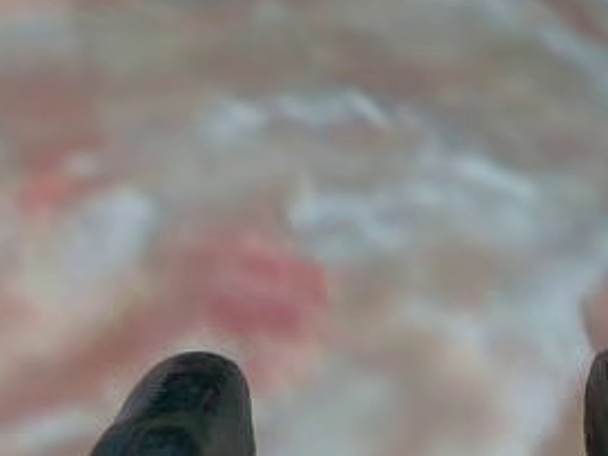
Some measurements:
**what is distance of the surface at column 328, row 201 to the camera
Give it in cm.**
28.2 centimeters, roughly.

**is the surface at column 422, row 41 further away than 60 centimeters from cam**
No

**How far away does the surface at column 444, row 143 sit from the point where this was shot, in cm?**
Close to 31.3 centimeters.

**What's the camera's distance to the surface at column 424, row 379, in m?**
0.216 meters.

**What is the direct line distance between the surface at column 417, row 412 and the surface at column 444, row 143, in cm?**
They're about 12.9 centimeters apart.

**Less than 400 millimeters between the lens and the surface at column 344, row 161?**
Yes

